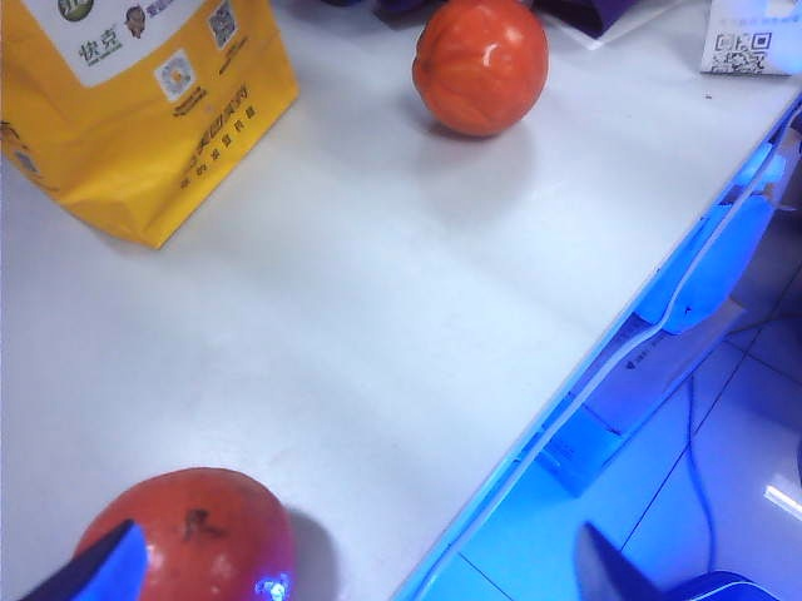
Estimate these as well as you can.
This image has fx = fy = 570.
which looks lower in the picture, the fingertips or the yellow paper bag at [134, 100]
the fingertips
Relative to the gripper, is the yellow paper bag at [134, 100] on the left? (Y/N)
Y
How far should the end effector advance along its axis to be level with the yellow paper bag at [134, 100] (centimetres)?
21.4 centimetres
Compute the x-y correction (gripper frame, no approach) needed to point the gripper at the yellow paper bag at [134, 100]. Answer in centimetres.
12.2 centimetres left, then 3.2 centimetres up
